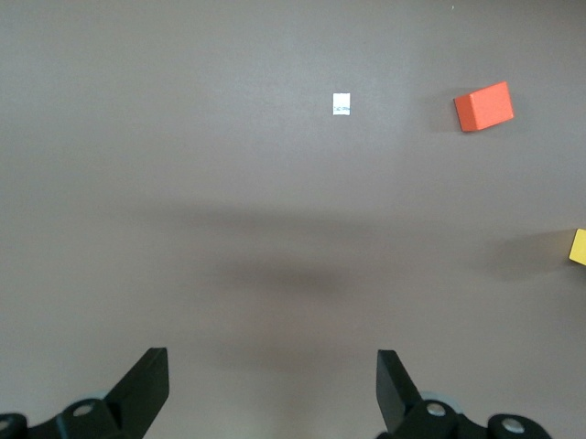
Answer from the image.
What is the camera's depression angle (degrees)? 78
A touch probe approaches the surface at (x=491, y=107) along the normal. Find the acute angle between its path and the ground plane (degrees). 89
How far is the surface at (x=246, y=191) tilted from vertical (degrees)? 90
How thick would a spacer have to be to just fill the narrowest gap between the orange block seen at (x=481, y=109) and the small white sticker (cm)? 14.4
